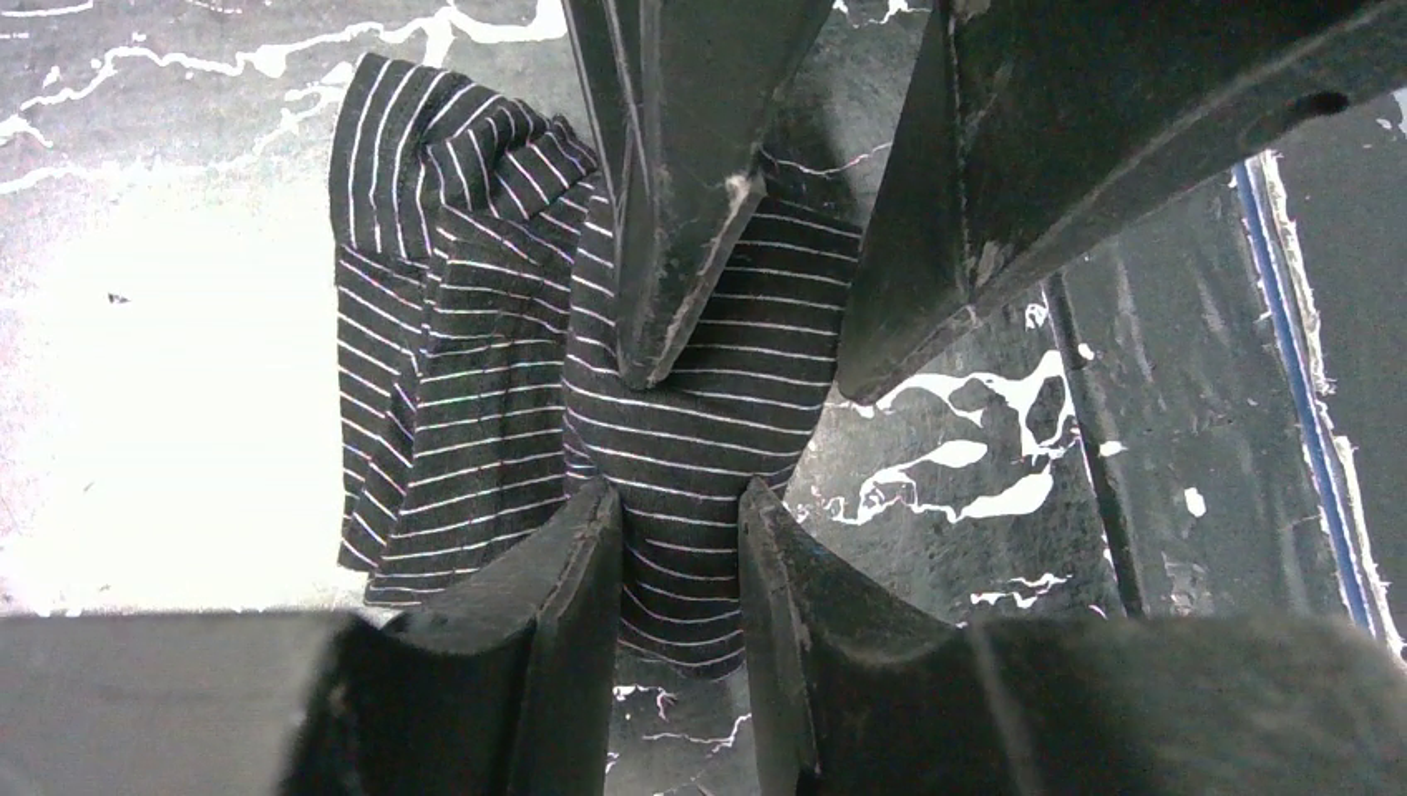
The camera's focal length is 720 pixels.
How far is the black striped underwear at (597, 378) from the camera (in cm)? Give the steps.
Real size ≈ 10.6 cm
Endpoints: (339, 322), (814, 426)
Size in pixels = √((814 − 339)² + (426 − 322)²) = 486 px
Distance from the camera = focal length × real size / size in pixels = 720 × 10.6 / 486 = 15.7 cm
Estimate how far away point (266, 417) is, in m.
0.159
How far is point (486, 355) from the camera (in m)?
0.152
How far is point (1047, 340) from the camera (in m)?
0.187
